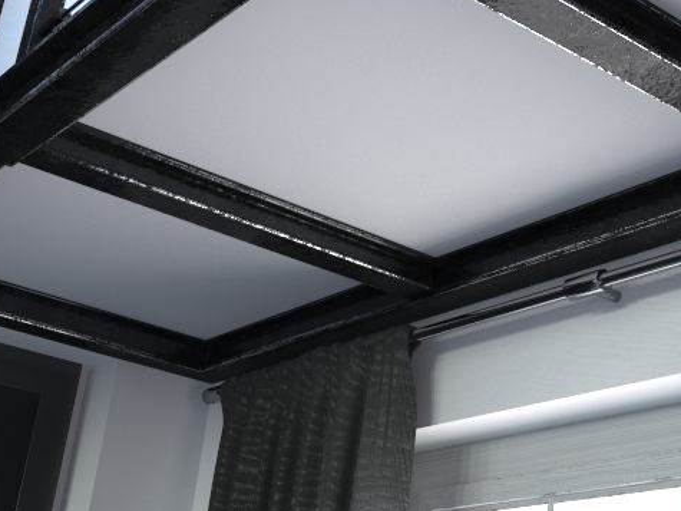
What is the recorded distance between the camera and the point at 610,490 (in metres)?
2.16

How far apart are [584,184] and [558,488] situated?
567 millimetres

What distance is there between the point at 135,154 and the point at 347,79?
0.46 meters

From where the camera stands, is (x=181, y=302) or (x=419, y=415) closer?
(x=419, y=415)

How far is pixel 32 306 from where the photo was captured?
2900 millimetres

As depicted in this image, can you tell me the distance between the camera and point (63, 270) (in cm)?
273

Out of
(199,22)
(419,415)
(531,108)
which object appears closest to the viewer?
(199,22)

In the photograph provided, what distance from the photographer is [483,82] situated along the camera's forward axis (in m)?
1.77

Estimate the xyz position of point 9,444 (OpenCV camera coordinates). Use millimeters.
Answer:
(-741, 422, 2978)

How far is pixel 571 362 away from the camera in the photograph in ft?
7.03

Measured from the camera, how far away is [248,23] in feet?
5.57

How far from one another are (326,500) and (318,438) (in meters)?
0.16

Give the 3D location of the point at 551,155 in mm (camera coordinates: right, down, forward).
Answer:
(328, -155, 1954)

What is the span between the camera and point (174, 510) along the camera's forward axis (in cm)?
304

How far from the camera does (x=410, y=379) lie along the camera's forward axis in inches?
94.0

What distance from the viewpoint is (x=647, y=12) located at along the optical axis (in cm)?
152

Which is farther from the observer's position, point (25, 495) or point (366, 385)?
point (25, 495)

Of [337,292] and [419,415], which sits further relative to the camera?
[337,292]

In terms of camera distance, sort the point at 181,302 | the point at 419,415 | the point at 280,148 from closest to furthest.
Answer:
the point at 280,148 → the point at 419,415 → the point at 181,302

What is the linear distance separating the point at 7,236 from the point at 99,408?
62cm

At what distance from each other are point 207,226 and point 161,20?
2.28ft

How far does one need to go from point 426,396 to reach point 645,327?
0.56 metres

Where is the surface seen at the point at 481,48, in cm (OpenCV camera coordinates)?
(19, -28, 168)
